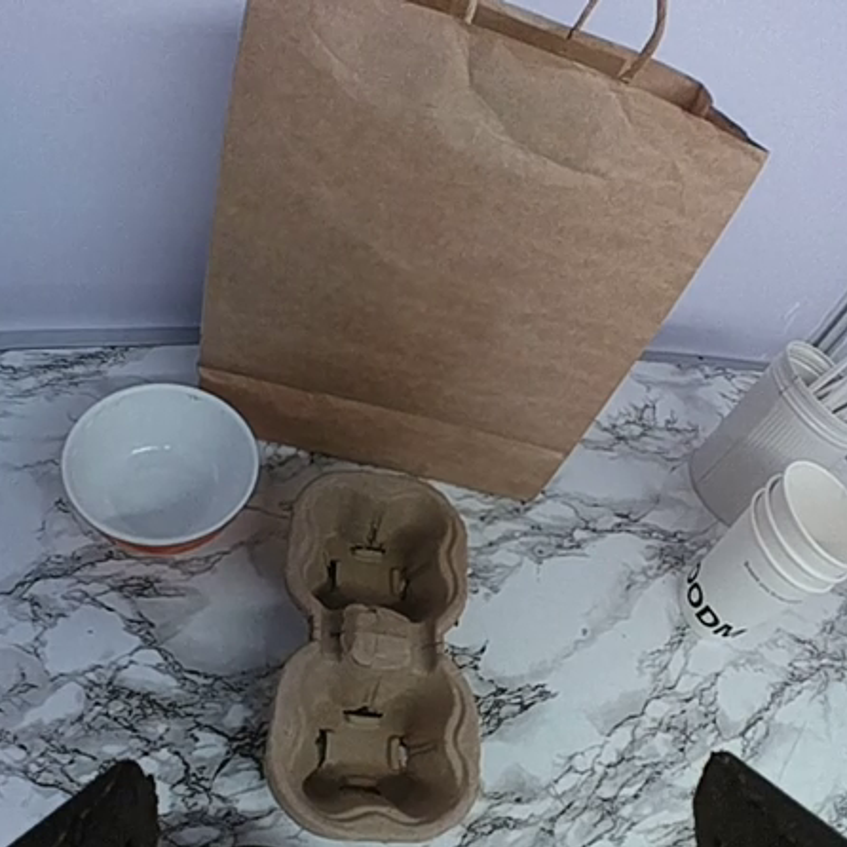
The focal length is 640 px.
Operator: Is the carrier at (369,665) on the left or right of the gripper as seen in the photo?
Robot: Left
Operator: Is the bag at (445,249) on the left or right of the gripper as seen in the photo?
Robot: Right
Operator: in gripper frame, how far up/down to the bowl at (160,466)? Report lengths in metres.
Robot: 0.07 metres down
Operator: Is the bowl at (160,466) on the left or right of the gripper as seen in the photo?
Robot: Left
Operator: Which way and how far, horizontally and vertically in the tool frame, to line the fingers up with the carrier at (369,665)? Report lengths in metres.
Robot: 0.03 metres to the left, 0.14 metres down
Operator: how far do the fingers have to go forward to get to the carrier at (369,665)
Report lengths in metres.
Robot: 0.19 metres
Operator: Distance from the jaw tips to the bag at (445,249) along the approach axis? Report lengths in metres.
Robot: 0.27 metres
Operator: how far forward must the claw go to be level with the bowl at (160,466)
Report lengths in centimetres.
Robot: 29 centimetres
